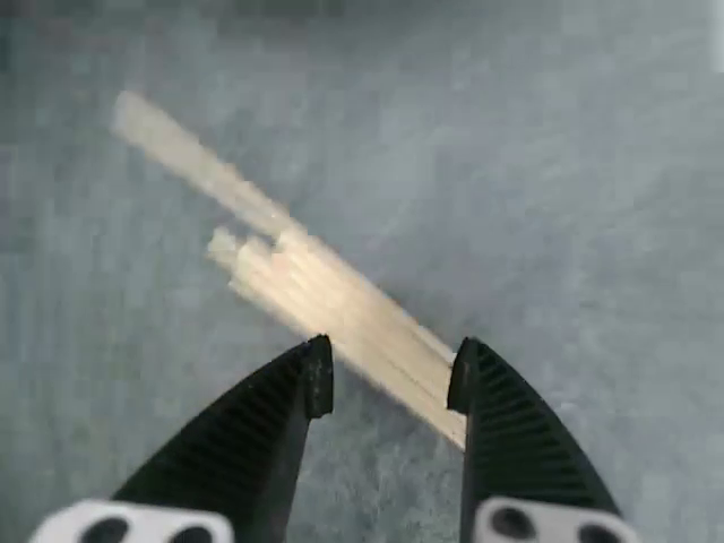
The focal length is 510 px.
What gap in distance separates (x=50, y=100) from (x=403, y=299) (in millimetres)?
172

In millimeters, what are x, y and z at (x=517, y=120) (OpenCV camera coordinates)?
(87, -79, 278)

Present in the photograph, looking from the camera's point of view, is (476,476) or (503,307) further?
(503,307)

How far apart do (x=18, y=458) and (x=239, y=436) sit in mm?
161

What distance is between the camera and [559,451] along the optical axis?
0.302 feet

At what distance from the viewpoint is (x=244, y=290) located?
227mm

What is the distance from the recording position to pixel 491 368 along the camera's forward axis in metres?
0.12

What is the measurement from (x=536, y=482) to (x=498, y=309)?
21.1 cm

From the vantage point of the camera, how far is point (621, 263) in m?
0.33

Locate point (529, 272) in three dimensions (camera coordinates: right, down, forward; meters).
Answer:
(0.099, 0.003, 0.295)

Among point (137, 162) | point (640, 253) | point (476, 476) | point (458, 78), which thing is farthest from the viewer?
point (640, 253)

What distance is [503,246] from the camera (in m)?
0.28

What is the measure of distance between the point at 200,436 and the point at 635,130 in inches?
12.46

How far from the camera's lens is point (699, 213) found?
1.142 ft

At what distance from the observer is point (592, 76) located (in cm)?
29.5

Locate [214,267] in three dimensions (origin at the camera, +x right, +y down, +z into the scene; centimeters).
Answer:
(-6.1, 0.1, 22.1)

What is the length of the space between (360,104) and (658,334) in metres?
0.26

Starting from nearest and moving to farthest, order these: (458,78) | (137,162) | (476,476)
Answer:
(476,476) < (137,162) < (458,78)

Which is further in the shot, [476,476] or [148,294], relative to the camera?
[148,294]

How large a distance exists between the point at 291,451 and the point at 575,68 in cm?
27.3

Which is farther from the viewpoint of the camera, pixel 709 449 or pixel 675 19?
pixel 709 449

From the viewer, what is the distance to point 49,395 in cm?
20.2

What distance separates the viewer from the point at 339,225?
0.792 feet
